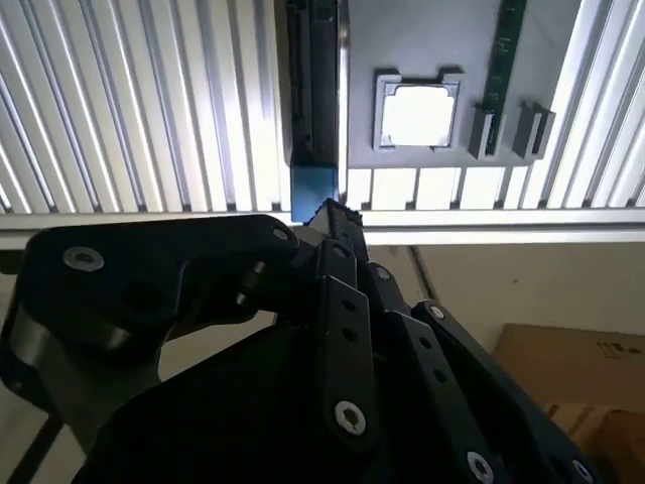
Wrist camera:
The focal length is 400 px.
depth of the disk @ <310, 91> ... 15.5 centimetres
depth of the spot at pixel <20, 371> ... 7.1 centimetres
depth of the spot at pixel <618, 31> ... 27.8 centimetres
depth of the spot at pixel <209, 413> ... 6.3 centimetres
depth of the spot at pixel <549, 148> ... 32.5 centimetres
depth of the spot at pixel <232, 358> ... 7.5 centimetres
